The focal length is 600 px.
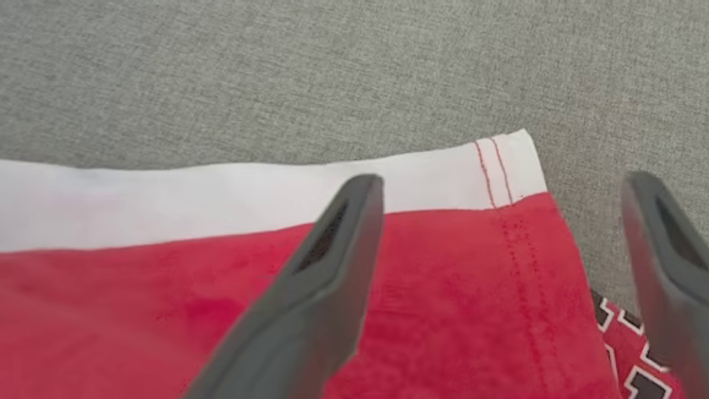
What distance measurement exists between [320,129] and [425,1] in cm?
6.2

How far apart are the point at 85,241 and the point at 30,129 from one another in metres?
0.057

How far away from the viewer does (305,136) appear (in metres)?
0.204

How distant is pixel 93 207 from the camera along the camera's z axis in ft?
0.638

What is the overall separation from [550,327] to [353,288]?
78 millimetres

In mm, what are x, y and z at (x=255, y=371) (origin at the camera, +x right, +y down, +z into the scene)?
(-11, 19, 76)

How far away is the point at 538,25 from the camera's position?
0.677 feet

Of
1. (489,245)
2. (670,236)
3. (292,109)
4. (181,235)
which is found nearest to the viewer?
(670,236)

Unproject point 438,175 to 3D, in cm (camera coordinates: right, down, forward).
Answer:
(2.5, -0.7, 18.1)

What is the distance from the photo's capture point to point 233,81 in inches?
8.46

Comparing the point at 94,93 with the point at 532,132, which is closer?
the point at 532,132

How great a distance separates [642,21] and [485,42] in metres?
0.060

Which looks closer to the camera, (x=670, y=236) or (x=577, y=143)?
(x=670, y=236)

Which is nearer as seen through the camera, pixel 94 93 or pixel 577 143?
pixel 577 143

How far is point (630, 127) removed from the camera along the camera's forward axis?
186 millimetres

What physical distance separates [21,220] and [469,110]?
0.130 m

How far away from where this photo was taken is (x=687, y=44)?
0.638ft

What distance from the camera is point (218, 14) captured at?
0.227 metres

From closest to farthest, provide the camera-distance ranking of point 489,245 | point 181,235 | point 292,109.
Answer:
point 489,245
point 181,235
point 292,109

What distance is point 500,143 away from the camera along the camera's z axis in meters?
0.179

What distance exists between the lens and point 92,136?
0.708 ft

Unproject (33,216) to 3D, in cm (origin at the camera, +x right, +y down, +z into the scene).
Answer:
(-8.6, 0.3, 19.4)

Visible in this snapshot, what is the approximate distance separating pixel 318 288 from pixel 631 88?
0.497 ft
